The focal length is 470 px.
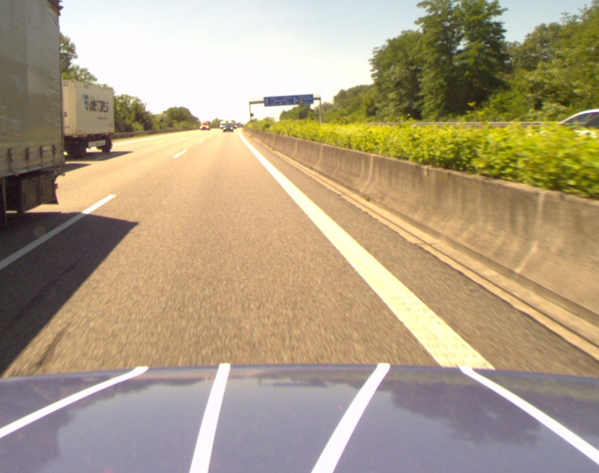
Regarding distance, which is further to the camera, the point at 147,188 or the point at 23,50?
the point at 147,188

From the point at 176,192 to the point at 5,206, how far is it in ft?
17.6

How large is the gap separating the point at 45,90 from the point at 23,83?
2.63 feet

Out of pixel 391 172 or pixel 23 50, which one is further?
pixel 391 172

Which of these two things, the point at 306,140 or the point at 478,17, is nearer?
the point at 306,140

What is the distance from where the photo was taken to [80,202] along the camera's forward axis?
978 cm

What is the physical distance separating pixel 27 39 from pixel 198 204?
4.60 metres

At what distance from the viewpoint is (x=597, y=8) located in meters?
39.3

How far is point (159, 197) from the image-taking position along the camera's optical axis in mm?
10390

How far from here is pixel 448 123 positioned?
162ft

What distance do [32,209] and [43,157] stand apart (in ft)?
2.83

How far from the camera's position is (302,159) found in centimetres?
1720

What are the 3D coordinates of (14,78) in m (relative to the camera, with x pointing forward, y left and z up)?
(5.84, 4.04, 2.15)

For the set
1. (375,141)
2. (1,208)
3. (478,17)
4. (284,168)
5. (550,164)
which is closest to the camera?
(550,164)

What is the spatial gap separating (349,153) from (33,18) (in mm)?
7634

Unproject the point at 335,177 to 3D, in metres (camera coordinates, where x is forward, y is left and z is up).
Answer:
(12.02, -0.84, 1.48)

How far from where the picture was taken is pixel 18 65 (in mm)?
5941

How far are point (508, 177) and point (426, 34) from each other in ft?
183

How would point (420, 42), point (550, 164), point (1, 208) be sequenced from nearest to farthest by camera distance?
point (550, 164), point (1, 208), point (420, 42)

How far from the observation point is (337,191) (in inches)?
446

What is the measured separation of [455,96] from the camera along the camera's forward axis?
56843mm

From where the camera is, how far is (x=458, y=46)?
5671 cm

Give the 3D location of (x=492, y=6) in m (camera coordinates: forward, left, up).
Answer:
(51.74, -21.23, 25.36)
